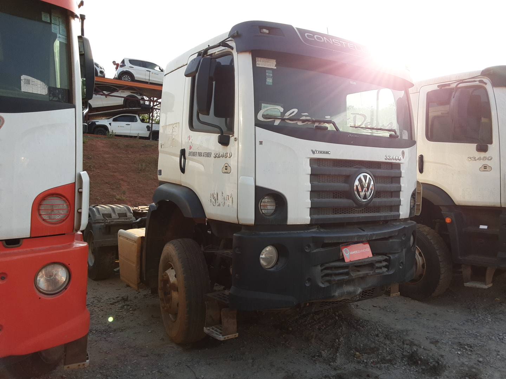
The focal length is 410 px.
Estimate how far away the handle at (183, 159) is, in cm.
423.0
